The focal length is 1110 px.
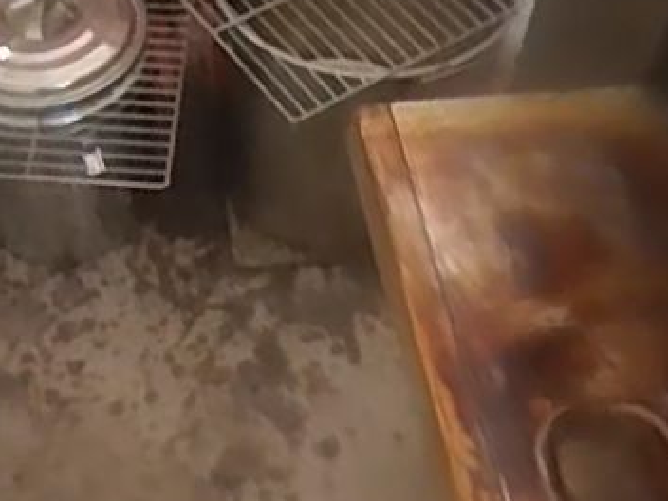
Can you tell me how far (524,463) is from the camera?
0.767 metres

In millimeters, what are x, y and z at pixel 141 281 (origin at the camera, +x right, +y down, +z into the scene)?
(-333, 54, 1871)

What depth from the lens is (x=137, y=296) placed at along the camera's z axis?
1.865 meters

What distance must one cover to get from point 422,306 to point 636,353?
15.7cm

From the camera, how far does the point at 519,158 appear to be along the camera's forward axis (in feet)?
3.015

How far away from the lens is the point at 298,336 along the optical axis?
1.860m

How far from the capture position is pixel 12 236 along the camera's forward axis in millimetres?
1915

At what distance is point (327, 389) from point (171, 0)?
697 millimetres

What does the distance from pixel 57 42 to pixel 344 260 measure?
2.029 feet

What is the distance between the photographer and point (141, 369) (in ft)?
5.885

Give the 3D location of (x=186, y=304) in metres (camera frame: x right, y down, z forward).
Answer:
(-0.253, 0.093, 1.864)

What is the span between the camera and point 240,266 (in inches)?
75.09

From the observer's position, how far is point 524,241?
0.873 m

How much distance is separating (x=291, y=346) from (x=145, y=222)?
336 mm

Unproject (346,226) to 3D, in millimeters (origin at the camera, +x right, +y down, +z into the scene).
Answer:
(16, -39, 1918)

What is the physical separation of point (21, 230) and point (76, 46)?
0.450 metres

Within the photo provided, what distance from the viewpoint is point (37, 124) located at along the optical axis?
62.45 inches
